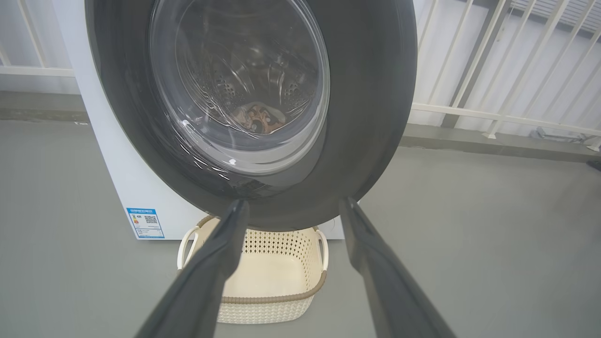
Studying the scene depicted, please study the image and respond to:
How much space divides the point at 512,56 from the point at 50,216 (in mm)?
2154

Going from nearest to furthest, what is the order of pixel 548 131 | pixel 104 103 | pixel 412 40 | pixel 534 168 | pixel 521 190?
pixel 412 40
pixel 104 103
pixel 521 190
pixel 534 168
pixel 548 131

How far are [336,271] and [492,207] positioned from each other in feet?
2.525

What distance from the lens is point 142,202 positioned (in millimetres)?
504

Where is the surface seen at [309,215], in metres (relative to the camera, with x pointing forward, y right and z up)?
(0.347, 0.013, -0.075)

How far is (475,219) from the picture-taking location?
83.7cm

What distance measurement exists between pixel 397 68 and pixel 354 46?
2.01 inches

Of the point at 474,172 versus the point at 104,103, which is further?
the point at 474,172

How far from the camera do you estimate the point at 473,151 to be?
140.1 centimetres

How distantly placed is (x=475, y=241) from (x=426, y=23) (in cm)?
104.0

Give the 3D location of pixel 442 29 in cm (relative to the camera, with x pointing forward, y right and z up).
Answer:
(115.4, 73.5, 70.3)

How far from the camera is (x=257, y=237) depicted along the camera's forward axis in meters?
0.577

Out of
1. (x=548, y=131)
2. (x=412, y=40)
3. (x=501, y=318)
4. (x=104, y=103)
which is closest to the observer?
(x=412, y=40)

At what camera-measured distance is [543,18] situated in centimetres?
115.5

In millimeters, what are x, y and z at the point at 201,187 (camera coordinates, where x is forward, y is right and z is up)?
(417, -180, -40)

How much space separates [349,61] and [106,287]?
2.133ft

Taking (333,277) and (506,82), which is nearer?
(333,277)

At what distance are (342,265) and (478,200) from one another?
73.7 cm

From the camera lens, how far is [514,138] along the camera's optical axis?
149.3 cm

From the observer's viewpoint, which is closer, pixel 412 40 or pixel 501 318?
pixel 412 40

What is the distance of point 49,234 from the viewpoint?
0.562 m

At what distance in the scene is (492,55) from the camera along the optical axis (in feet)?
4.122

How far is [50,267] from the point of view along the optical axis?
49.3 centimetres
